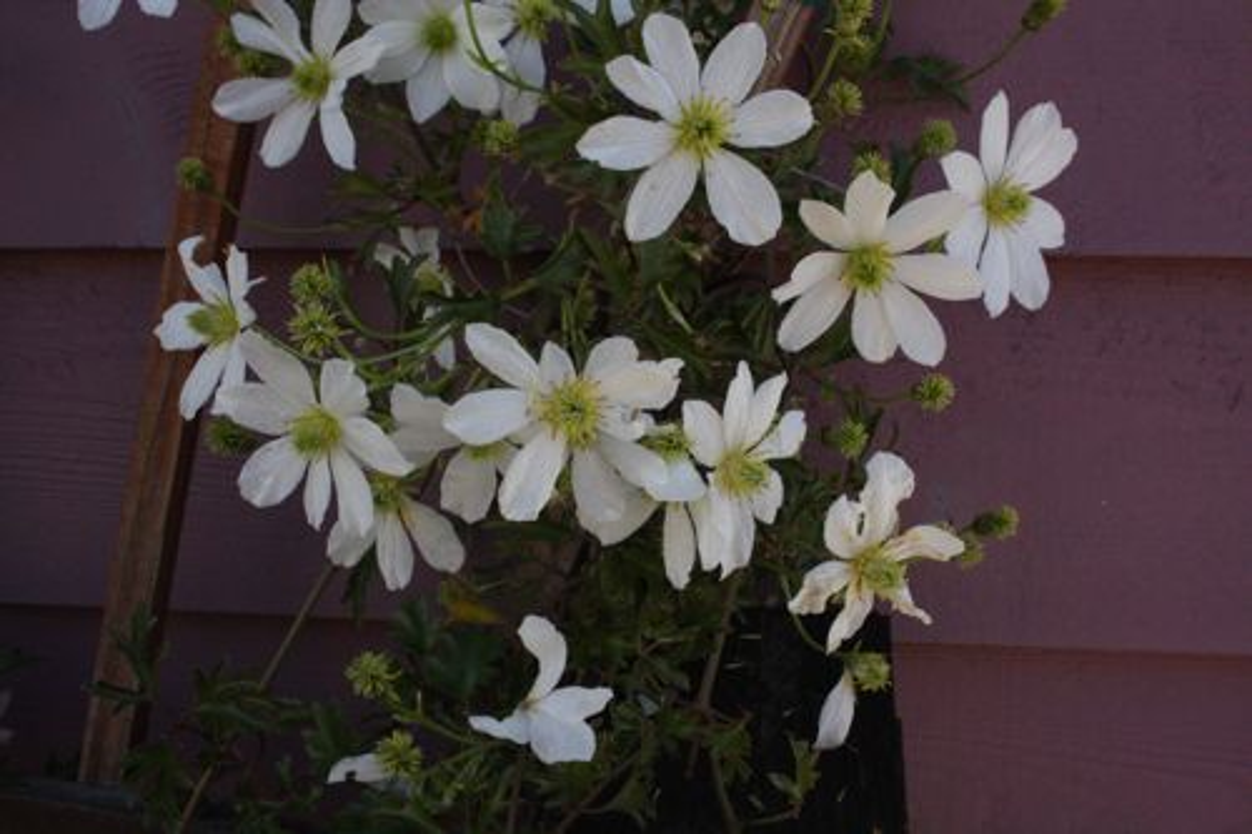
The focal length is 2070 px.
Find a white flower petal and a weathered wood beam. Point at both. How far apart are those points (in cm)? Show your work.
White flower petal: pixel (627, 144), depth ≈ 53.8 cm
Weathered wood beam: pixel (161, 429), depth ≈ 72.2 cm
Difference in the image plane ≈ 17.9 cm
Depth difference = 72.2 - 53.8 = 18.4 cm
Distance = √(difference in the image plane² + depth difference²) = √(17.9² + 18.4²) = 25.7 cm
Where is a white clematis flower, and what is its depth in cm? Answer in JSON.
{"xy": [567, 422], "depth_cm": 53.8}
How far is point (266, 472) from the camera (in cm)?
56.0
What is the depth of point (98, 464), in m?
0.775
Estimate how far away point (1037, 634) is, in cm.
73.7
